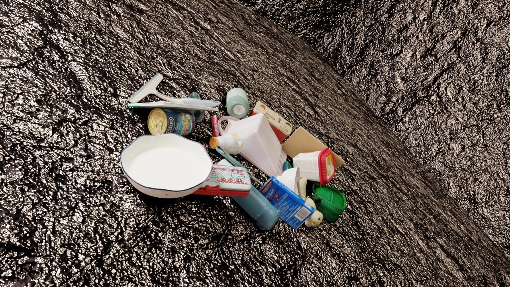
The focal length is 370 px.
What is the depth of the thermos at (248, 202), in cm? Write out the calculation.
Edge pixels: (216, 163), (276, 221)
Actual span parallel to the image plane ≈ 22.2 cm
Span in the image = √((276 − 216)² + (221 − 163)²) = 83 px
Distance = focal length × actual span / span in the image = 370 × 22.2 / 83 = 99.0 cm
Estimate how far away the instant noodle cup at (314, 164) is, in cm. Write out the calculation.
Edge pixels: (293, 166), (335, 166)
Actual span parallel to the image plane ≈ 14.7 cm
Span in the image = 335 − 293 = 42 px
Distance = focal length × actual span / span in the image = 370 × 14.7 / 42 = 129.5 cm
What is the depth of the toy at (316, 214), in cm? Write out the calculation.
Edge pixels: (305, 177), (315, 226)
Actual span parallel to the image plane ≈ 15.5 cm
Span in the image = √((315 − 305)² + (226 − 177)²) = 50 px
Distance = focal length × actual span / span in the image = 370 × 15.5 / 50 = 114.7 cm
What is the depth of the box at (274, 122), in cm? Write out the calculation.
Edge pixels: (254, 106), (288, 136)
Actual span parallel to the image plane ≈ 17.3 cm
Span in the image = √((288 − 254)² + (136 − 106)²) = 45 px
Distance = focal length × actual span / span in the image = 370 × 17.3 / 45 = 142.2 cm
